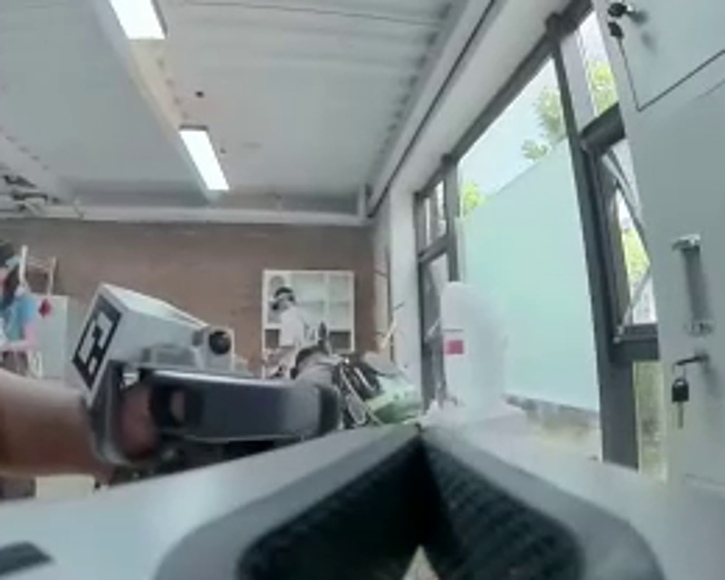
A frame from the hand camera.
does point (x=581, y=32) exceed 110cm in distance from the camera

yes

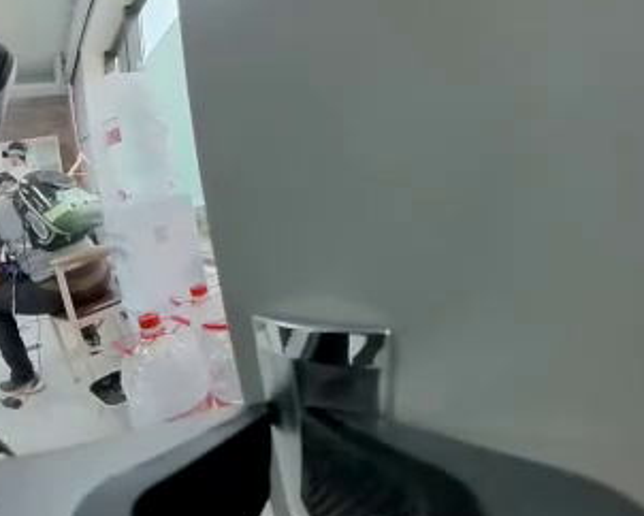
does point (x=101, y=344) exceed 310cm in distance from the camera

no

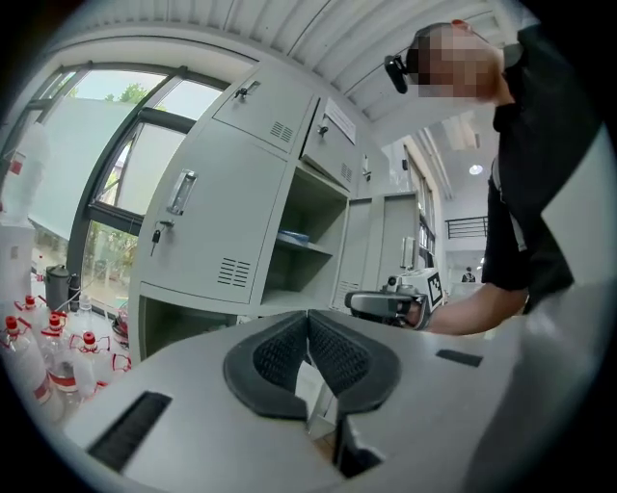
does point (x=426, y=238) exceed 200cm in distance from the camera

yes

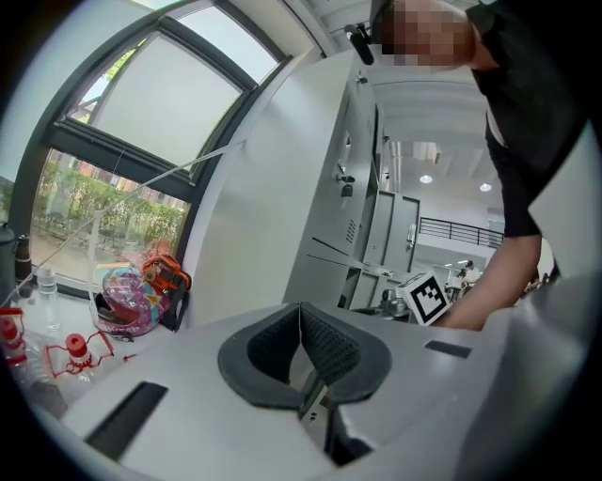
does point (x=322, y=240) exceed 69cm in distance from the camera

no

